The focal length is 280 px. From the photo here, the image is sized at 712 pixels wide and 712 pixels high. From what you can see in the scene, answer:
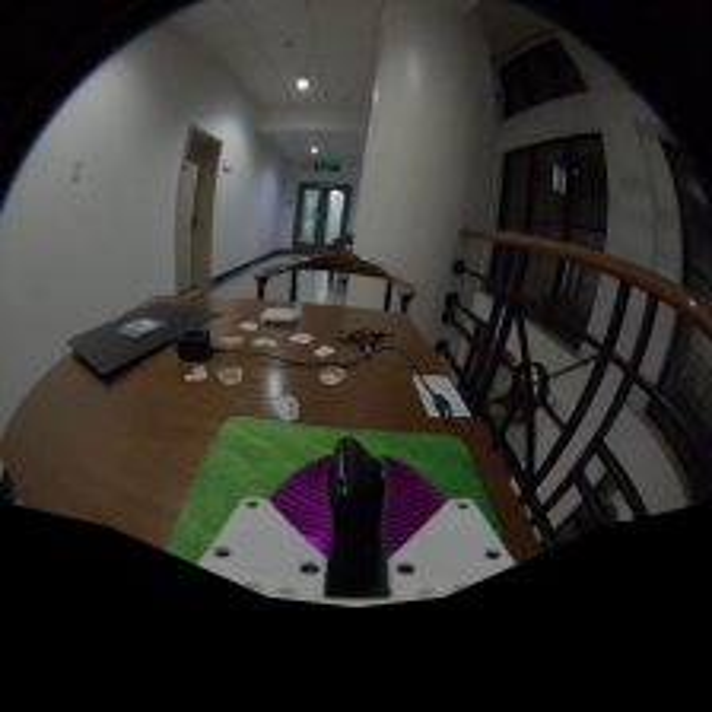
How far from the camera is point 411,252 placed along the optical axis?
1400 mm

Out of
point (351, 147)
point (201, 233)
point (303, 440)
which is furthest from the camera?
point (351, 147)

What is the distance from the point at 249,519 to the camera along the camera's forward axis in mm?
83

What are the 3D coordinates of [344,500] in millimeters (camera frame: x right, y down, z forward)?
(-5, 65, 113)

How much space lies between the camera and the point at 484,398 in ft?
3.613

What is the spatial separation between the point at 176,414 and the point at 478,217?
5.306ft

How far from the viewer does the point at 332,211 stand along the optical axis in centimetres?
602.0

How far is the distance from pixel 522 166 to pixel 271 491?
18.154ft

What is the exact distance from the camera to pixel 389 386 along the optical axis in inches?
14.87

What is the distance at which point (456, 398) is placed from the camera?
0.365m

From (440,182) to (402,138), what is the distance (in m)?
0.347

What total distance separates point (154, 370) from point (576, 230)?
4.444m

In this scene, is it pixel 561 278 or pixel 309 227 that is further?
pixel 309 227

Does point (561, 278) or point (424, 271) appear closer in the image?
point (424, 271)

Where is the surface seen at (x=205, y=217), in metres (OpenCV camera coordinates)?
(-1.948, -1.765, 2.861)

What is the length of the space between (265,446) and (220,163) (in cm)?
387.5

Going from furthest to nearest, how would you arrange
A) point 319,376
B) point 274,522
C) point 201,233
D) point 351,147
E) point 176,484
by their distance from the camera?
point 351,147 → point 201,233 → point 319,376 → point 176,484 → point 274,522

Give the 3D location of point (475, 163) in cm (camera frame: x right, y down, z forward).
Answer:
(64.9, -104.7, 114.3)

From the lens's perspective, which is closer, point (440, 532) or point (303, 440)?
point (440, 532)

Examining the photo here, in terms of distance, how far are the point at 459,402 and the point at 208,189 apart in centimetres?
376.6

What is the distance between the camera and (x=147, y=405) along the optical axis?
0.851 ft

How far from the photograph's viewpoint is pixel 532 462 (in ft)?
2.258

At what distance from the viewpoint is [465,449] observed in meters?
0.270
